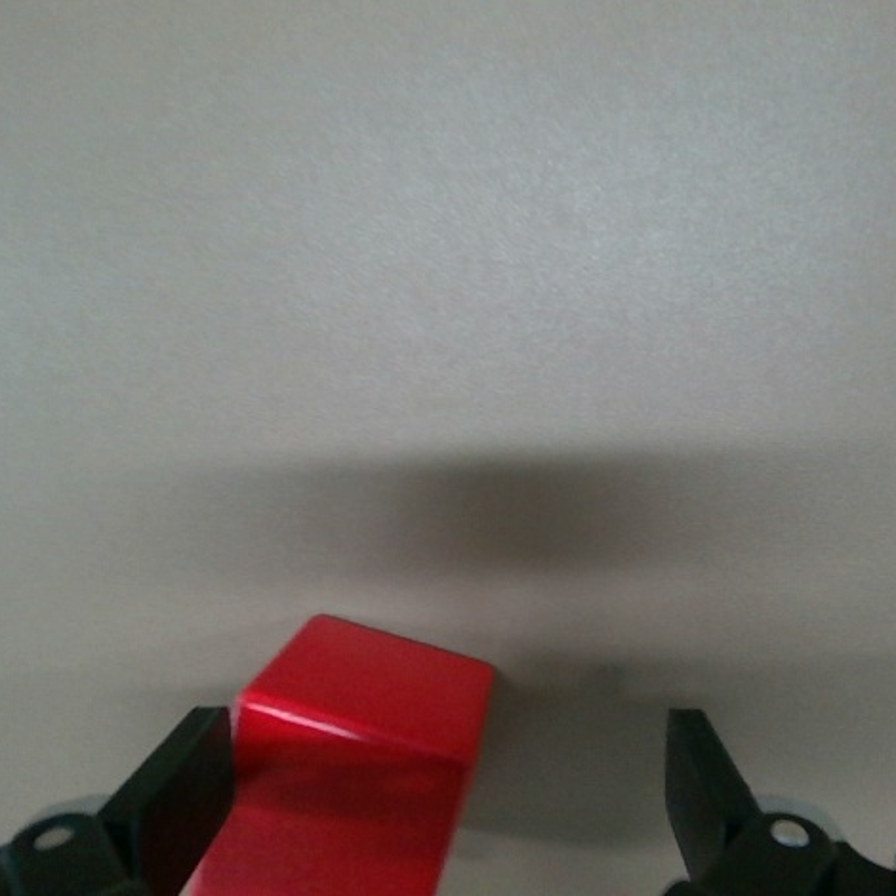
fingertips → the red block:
2.6 cm
